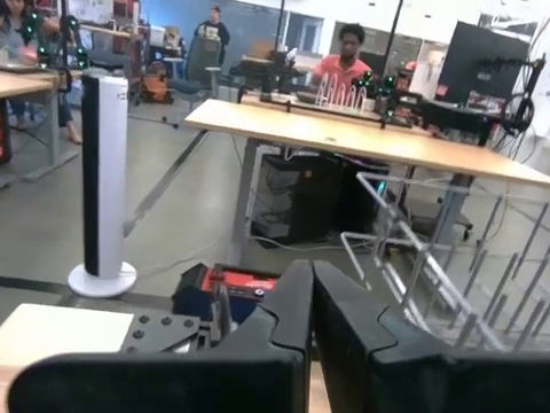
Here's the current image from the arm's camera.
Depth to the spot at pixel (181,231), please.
About 227.6 cm.
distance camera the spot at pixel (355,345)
The camera is 6.5 cm from the spot at pixel (355,345).
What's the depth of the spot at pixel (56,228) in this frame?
It's roughly 205.7 cm from the lens.
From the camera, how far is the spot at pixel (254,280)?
About 125.2 cm.
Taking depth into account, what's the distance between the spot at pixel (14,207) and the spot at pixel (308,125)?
It's about 180.0 cm.
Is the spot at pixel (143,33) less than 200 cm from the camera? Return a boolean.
False
